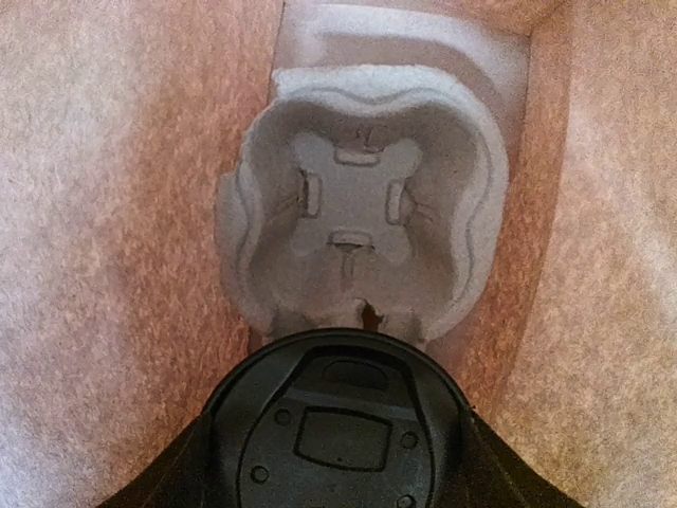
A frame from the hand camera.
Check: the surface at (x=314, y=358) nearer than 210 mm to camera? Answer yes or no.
yes
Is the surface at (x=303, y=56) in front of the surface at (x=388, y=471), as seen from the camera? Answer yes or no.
no
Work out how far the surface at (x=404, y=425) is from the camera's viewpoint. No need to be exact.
Close to 80 mm.
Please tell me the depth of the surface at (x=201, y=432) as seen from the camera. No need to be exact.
Depth: 78 mm.
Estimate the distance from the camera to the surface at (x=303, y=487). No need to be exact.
Approximately 73 mm.
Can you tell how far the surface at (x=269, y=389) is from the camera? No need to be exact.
I'd estimate 85 mm.
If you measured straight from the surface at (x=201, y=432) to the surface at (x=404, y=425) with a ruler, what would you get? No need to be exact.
Approximately 49 mm.
